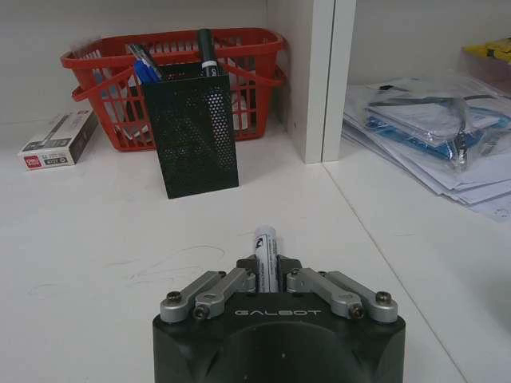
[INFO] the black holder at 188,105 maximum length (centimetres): 12.9
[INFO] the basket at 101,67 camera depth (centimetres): 31.4
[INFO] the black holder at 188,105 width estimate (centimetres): 6.8
